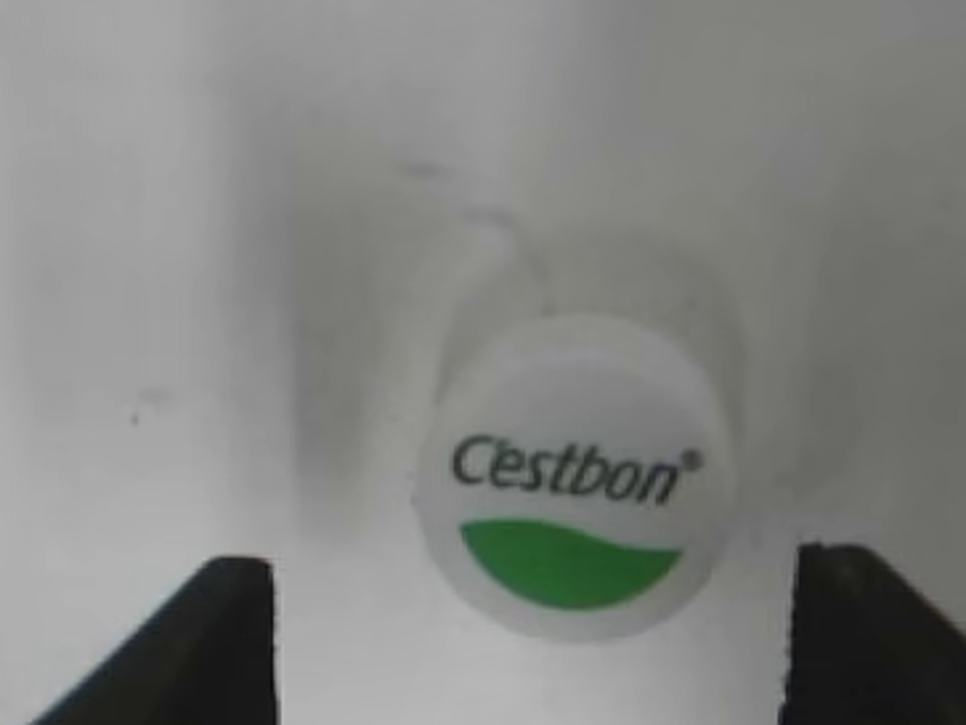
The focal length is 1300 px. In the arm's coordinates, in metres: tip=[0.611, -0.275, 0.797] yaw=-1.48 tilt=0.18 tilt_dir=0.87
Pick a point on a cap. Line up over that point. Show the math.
Cap: pixel (574, 466)
Spot straight below the gripper: (537, 635)
Gap right in the image ≈ 0.004 m
Gap up in the image ≈ 0.026 m
Image right, in the arm's axes = (cos(yaw), sin(yaw)) = (cos(-1.48), sin(-1.48)) = (0.091, -0.996)
Image up, in the arm's axes = (-sin(yaw), cos(yaw)) = (0.996, 0.091)
Move = gap right × image right + gap up × image up = 0.004 × (0.091, -0.996) + 0.026 × (0.996, 0.091) = (0.026, -0.002) m
Goal = tip + move = (0.611, -0.275) + (0.026, -0.002) = (0.637, -0.277) m
Length of the move = √(0.026² + (-0.002)²) = 0.026 m
Lined up before the move (within 0.02 m)? 0.026 ≥ 0.02, so no
